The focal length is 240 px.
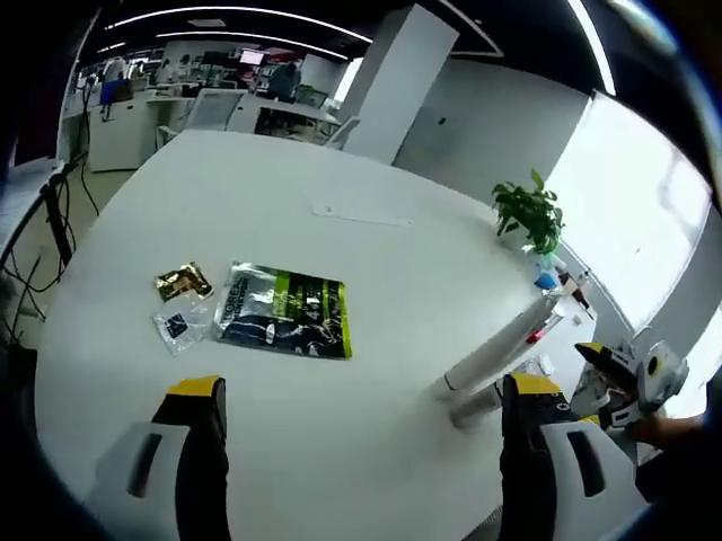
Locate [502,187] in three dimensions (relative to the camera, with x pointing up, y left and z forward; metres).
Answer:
(0.359, -0.593, 0.869)

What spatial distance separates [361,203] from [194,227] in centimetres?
40.0

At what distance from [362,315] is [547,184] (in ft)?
8.860

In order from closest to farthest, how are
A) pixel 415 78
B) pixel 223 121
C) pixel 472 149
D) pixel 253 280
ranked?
pixel 253 280, pixel 223 121, pixel 415 78, pixel 472 149

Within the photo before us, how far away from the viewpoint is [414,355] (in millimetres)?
298

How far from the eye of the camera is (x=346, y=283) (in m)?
0.352

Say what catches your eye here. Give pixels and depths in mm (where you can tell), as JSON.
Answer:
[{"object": "small gold foil sachet", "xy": [182, 281], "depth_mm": 230}, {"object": "clear sachet", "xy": [178, 326]}, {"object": "leafy potted plant", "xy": [529, 215], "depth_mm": 798}]

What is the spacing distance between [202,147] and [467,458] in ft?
3.015

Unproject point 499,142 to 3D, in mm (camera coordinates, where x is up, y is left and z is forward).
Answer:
(1568, -1635, 2286)

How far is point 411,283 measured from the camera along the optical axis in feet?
1.370

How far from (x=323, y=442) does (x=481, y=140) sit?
333.2 cm

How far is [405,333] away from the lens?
323 millimetres

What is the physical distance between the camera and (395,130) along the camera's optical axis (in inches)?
106.02

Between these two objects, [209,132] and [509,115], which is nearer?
[209,132]

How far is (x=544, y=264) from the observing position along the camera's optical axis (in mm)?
821

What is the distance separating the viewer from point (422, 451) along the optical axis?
19.7cm

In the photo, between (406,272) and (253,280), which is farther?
(406,272)

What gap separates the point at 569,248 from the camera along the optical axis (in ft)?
5.646
